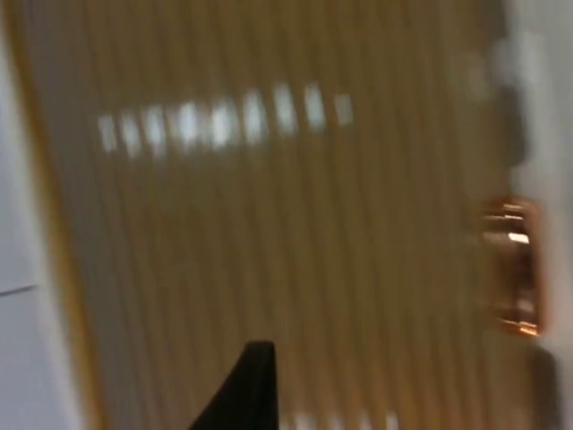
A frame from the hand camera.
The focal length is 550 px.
Between the spot at pixel [503, 55] and the spot at pixel [240, 413], the more distant from the lens is the spot at pixel [503, 55].
Of the spot at pixel [8, 365] and the spot at pixel [471, 73], the camera is farther from the spot at pixel [8, 365].
Of the spot at pixel [12, 243] and the spot at pixel [480, 144], the camera is closer to the spot at pixel [480, 144].
